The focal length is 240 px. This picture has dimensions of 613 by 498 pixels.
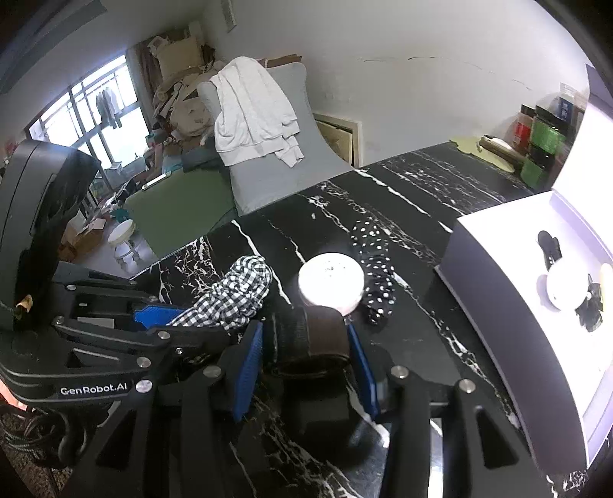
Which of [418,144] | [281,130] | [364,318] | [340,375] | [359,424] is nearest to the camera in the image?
[359,424]

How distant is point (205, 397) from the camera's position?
0.063 metres

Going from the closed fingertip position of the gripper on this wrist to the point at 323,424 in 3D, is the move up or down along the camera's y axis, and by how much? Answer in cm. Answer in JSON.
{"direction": "down", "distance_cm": 6.3}

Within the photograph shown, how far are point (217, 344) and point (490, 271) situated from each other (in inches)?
7.31

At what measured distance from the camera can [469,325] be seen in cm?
14.8

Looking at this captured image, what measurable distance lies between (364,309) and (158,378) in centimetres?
14.6

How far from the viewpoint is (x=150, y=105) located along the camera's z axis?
206.5 centimetres

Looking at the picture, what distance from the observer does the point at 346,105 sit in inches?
30.21

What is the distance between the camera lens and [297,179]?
0.823m

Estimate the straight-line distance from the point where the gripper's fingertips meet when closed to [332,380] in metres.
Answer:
0.046

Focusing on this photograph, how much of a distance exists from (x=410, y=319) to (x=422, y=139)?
25.51 inches

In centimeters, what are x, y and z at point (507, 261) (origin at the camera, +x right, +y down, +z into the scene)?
(13.3, -0.3, 11.2)

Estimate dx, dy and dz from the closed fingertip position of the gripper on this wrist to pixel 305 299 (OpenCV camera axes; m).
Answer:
(0.000, -0.012, 0.039)

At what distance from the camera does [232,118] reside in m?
0.664

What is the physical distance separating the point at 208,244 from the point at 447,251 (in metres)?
0.241

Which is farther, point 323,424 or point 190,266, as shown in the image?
point 190,266

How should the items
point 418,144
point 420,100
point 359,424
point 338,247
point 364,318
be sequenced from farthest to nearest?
point 418,144 → point 420,100 → point 338,247 → point 364,318 → point 359,424

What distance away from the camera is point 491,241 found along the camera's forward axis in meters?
0.125

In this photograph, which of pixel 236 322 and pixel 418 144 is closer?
pixel 236 322

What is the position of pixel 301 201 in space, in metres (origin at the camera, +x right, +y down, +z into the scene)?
(-0.004, -0.078, 0.281)

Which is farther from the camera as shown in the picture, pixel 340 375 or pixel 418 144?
pixel 418 144

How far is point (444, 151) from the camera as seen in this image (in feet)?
1.165

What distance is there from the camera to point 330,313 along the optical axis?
0.106 m

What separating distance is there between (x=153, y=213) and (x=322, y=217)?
0.879 m

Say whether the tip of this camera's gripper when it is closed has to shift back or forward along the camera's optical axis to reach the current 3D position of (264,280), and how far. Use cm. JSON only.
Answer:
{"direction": "forward", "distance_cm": 3.2}

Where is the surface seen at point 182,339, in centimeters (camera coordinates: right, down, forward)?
(-6.9, 4.2, 11.6)

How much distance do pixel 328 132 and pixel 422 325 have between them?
39.23 inches
